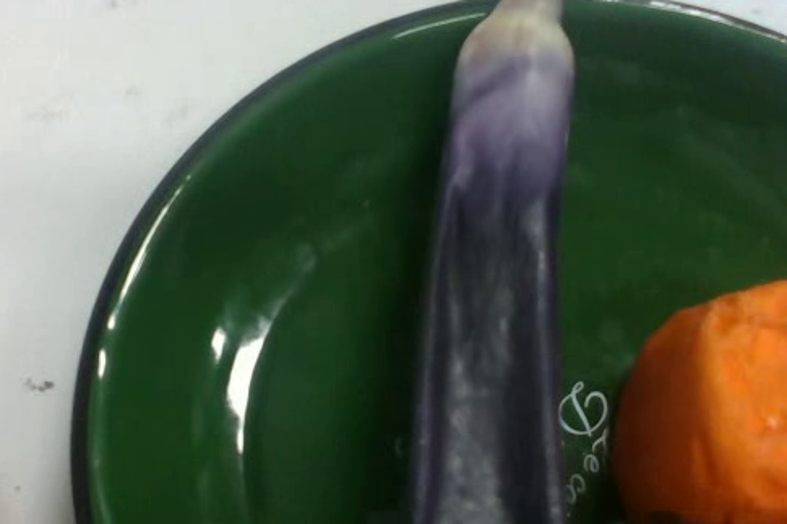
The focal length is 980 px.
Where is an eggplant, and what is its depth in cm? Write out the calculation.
Pixel: (498, 315)
Edge pixels: (420, 345), (555, 344)
Size in pixels = sqrt((555 - 420)**2 + (345 - 344)**2) = 135 px
Actual size ~ 2.8 cm
Depth = focal length * actual size / size in pixels = 980 * 2.8 / 135 = 20.3 cm
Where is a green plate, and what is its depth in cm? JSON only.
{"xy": [244, 382], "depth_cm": 24.8}
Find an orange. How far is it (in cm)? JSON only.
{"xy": [755, 430], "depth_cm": 18.9}
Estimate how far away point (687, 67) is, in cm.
25.2
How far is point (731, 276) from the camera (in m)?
0.254
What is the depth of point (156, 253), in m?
0.235
